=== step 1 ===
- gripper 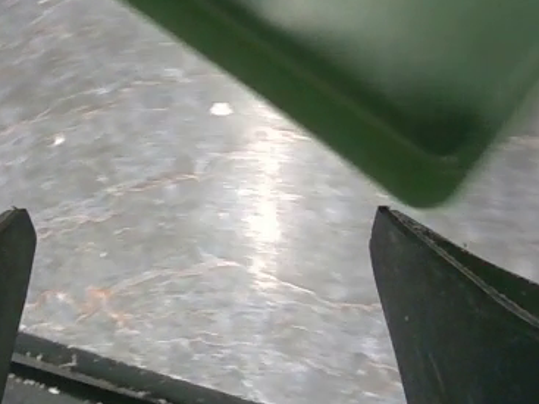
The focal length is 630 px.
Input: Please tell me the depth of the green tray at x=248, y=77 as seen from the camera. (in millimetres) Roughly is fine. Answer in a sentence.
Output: Relative to the camera, the green tray at x=248, y=77 sits at a depth of 251 millimeters.
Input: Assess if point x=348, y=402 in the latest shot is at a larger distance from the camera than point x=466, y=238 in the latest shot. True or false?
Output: true
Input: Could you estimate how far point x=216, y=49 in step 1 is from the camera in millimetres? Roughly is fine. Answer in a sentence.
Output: From where the picture was taken, point x=216, y=49 in step 1 is about 261 millimeters away.
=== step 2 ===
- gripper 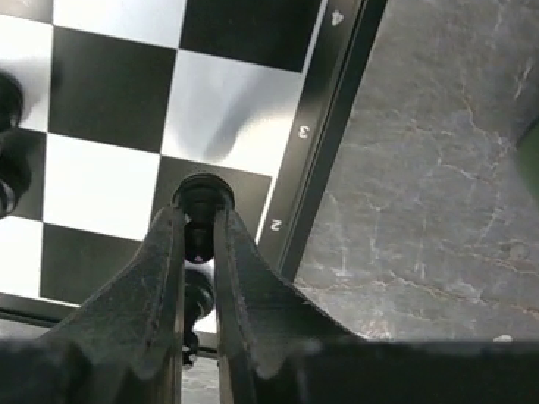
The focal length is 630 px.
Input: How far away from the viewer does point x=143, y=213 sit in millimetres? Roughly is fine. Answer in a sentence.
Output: Point x=143, y=213 sits 184 millimeters from the camera.
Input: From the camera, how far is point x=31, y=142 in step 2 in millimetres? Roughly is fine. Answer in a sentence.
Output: The estimated depth of point x=31, y=142 in step 2 from the camera is 170 millimeters.
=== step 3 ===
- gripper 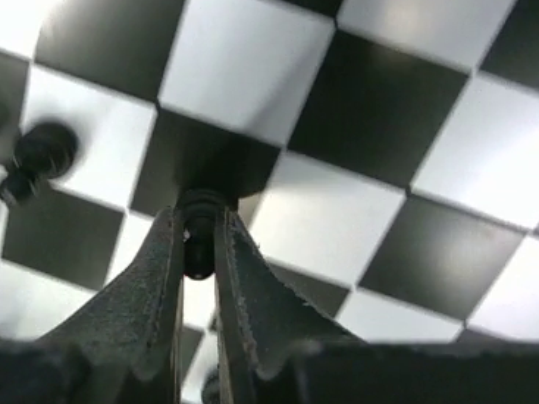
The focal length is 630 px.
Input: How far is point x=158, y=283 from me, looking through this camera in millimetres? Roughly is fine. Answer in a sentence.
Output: Point x=158, y=283 appears at a camera distance of 98 millimeters.
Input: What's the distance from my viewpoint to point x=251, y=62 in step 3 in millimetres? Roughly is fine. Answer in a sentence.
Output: Measured from the camera, point x=251, y=62 in step 3 is 140 millimeters away.
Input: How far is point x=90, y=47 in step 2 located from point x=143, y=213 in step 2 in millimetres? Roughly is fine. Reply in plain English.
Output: Straight-line distance, point x=90, y=47 in step 2 to point x=143, y=213 in step 2: 53 millimeters.
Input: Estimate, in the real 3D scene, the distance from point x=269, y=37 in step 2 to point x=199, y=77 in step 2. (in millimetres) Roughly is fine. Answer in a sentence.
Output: The distance from point x=269, y=37 in step 2 to point x=199, y=77 in step 2 is 21 millimeters.
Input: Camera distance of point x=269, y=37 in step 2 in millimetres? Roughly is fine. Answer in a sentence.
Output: By my estimate, point x=269, y=37 in step 2 is 153 millimeters from the camera.
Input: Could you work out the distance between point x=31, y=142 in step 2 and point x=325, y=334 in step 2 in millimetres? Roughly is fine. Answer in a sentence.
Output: From point x=31, y=142 in step 2 to point x=325, y=334 in step 2 it is 119 millimeters.
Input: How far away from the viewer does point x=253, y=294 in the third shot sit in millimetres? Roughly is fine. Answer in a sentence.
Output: The estimated depth of point x=253, y=294 in the third shot from the camera is 94 millimeters.
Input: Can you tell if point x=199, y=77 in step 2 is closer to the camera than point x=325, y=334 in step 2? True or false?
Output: false
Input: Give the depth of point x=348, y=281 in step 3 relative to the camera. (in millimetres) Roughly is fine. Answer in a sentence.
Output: From where the picture was taken, point x=348, y=281 in step 3 is about 172 millimeters away.
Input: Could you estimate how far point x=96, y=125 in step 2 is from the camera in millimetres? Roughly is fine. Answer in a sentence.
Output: Point x=96, y=125 in step 2 is at a depth of 167 millimeters.
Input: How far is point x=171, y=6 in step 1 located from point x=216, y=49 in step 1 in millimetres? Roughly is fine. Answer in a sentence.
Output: A straight line from point x=171, y=6 in step 1 to point x=216, y=49 in step 1 would be 32 millimeters long.
